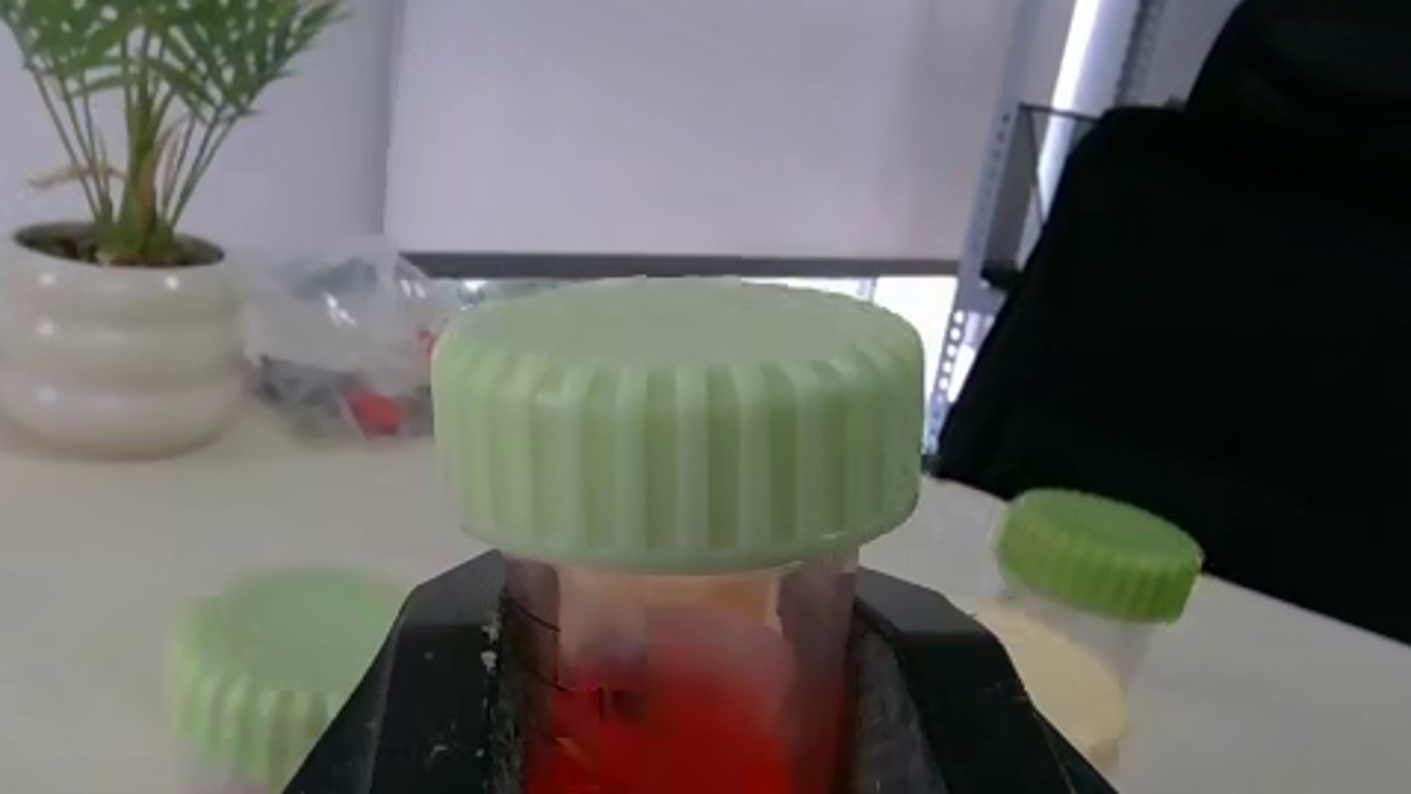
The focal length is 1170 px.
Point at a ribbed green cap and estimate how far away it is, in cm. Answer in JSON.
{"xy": [627, 426], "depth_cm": 7.1}
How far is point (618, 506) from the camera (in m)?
0.07
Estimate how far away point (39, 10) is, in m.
0.41
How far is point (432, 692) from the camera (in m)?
0.07
